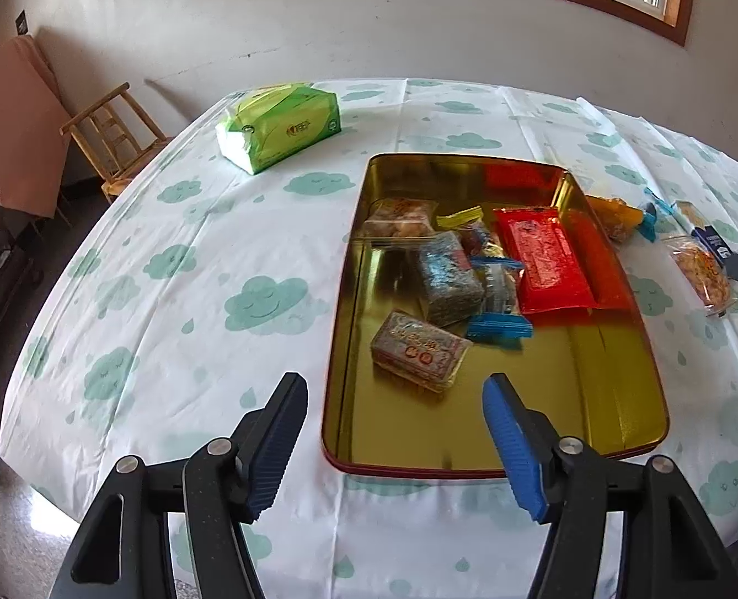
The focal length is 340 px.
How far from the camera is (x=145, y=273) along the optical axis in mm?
277

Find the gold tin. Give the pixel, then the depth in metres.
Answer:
(579, 392), 0.181 metres

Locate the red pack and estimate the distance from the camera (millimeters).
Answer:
(546, 260), 227 millimeters

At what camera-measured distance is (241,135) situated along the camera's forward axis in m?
0.327

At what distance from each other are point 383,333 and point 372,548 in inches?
4.75

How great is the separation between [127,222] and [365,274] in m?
0.320

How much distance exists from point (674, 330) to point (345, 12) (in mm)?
1298

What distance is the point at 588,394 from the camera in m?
0.178

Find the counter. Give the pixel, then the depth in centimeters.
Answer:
(177, 260), 28.1 centimeters

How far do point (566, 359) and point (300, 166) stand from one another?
1.055 feet

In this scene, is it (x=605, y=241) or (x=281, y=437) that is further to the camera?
(x=605, y=241)

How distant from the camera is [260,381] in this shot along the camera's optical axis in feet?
0.676

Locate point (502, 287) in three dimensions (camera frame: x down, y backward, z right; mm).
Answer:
(-7, -206, 85)

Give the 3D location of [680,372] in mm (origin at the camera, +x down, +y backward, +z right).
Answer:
(59, -172, 235)

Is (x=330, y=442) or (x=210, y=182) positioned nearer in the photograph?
(x=330, y=442)

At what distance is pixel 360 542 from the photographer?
14.5 cm

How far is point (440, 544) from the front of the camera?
0.460 ft

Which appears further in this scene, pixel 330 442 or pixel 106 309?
pixel 106 309

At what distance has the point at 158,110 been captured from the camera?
124.1 cm

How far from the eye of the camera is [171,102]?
120.9 centimetres
